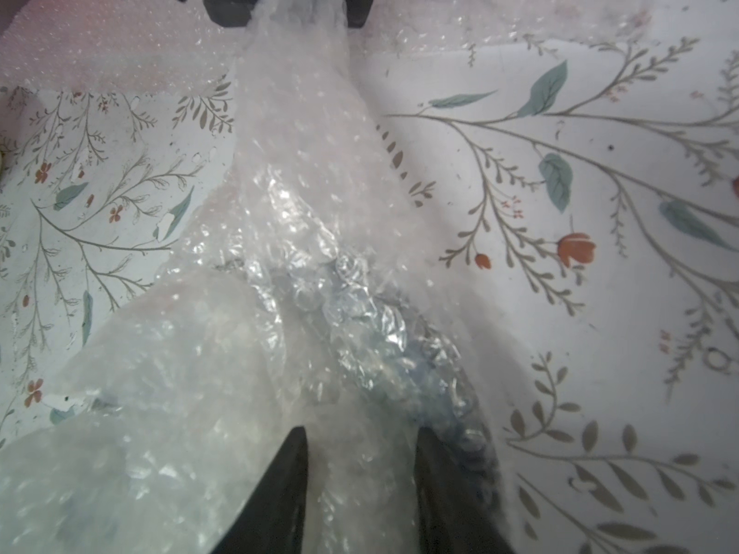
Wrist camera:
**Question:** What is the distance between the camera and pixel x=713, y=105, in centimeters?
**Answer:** 11.1

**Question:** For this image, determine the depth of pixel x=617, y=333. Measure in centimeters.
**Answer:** 10.1

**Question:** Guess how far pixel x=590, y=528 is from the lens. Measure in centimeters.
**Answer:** 9.1

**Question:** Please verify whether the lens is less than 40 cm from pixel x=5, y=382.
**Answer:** Yes

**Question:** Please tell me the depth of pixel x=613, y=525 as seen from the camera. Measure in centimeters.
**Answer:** 8.9

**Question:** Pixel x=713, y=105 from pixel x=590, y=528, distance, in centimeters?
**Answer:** 13.8

